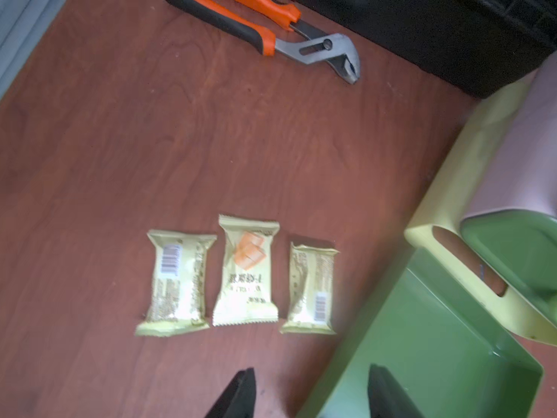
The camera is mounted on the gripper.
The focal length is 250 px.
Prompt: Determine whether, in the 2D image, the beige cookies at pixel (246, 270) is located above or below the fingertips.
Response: above

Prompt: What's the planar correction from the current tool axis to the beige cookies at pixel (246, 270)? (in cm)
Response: left by 6.2 cm; down by 4.6 cm

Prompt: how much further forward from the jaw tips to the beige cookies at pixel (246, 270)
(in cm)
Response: 12.6 cm

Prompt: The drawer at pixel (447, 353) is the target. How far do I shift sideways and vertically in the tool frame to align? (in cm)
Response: right by 15.1 cm; down by 16.0 cm

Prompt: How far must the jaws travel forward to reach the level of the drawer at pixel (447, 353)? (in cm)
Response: 13.5 cm

